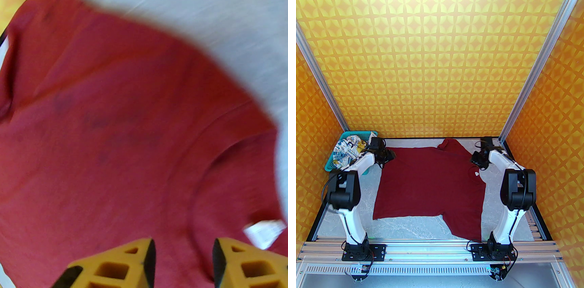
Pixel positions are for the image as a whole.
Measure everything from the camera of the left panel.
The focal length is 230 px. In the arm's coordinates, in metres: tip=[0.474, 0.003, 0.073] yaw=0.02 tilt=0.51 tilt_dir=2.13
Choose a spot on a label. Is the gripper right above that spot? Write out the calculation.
Label: at (264, 232)
Spot straight below the gripper: (208, 190)
Offset right in the image ≈ 0.043 m
Offset up in the image ≈ -0.033 m
Image right, in the arm's axes = (cos(yaw), sin(yaw)) = (cos(0.02), sin(0.02)) = (1.000, 0.020)
Image up, in the arm's axes = (-sin(yaw), cos(yaw)) = (-0.020, 1.000)
Move = offset right * image right + offset up * image up = 0.043 * (1.000, 0.020) + (-0.033) * (-0.020, 1.000) = (0.044, -0.032) m
New position = tip + move = (0.474, 0.003) + (0.044, -0.032) = (0.518, -0.029) m
Length of the move = sqrt(0.044^2 + (-0.032)^2) = 0.054 m
Lined up (within 0.02 m)? 0.054 >= 0.02, so no
